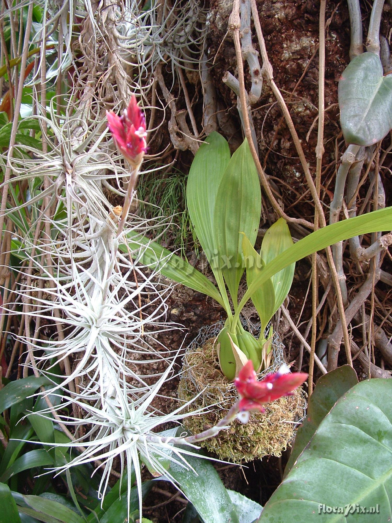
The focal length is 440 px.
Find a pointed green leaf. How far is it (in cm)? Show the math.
Pixel: (237, 214)
Endpoints: (234, 305), (245, 139)
Apparent size = sqrt((245 - 234)^2 + (305 - 139)^2) = 166 px
Actual size: about 21.4 cm
Depth = focal length * actual size / apparent size = 440 * 21.4 / 166 = 56.7 cm
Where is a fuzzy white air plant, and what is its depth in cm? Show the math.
Pixel: (129, 437)
Endpoints: (30, 442), (203, 409)
Apparent size = sqrt((203 - 30)^2 + (442 - 409)^2) = 176 px
Actual size: about 17.0 cm
Depth = focal length * actual size / apparent size = 440 * 17.0 / 176 = 42.5 cm
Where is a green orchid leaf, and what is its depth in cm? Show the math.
Pixel: (206, 197)
Endpoints: (206, 138), (228, 312)
Apparent size = sqrt((228 - 206)^2 + (312 - 138)^2) = 175 px
Actual size: about 24.1 cm
Depth = focal length * actual size / apparent size = 440 * 24.1 / 175 = 60.6 cm
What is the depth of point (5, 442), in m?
0.621
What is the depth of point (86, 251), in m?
0.507
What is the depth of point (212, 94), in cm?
69.5
